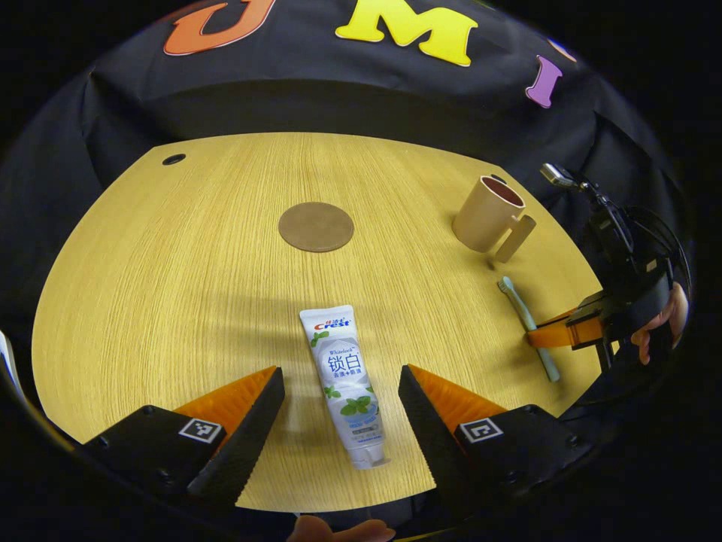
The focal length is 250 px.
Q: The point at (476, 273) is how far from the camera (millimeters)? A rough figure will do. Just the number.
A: 287
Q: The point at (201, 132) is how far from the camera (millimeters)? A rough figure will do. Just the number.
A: 373
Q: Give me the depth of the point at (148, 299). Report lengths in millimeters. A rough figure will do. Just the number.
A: 167
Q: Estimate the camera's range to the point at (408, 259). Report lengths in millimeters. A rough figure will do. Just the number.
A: 274
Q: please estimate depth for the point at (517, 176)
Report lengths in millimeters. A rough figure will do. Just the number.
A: 695
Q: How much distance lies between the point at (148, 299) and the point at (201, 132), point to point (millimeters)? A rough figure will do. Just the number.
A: 472
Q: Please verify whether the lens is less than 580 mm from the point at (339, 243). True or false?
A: true
